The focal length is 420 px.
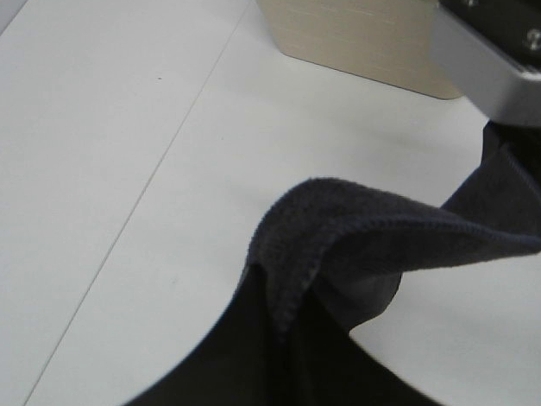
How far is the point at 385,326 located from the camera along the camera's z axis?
1.639ft

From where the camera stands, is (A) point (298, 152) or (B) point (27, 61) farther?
(B) point (27, 61)

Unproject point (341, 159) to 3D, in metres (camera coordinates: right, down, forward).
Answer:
(0.100, -0.062, 0.601)

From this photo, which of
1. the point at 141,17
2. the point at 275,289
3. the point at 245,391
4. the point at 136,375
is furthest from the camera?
the point at 141,17

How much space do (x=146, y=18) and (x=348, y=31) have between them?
1.620ft

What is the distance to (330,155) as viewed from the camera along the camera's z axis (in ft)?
1.998

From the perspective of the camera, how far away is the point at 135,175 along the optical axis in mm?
701

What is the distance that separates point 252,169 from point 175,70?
277 mm

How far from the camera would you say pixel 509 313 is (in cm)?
46.8

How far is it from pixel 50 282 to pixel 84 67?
0.434m

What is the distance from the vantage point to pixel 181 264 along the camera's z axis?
24.05 inches

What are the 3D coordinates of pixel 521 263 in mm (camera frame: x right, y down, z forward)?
(280, 68, 483)

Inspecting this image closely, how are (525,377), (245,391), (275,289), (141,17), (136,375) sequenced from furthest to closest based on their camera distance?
(141,17), (136,375), (525,377), (275,289), (245,391)

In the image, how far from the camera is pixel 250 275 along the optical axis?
0.108 meters

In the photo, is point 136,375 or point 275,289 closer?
point 275,289

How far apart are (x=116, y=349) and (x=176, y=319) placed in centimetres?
9.2

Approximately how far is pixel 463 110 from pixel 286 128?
250 millimetres

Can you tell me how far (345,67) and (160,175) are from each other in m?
0.335

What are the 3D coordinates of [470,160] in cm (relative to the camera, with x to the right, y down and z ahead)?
(25.6, -5.5, 54.7)

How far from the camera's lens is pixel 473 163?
0.544 meters

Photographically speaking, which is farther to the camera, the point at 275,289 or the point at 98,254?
the point at 98,254

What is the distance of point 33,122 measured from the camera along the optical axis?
82.7 cm

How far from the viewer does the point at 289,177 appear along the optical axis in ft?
2.015
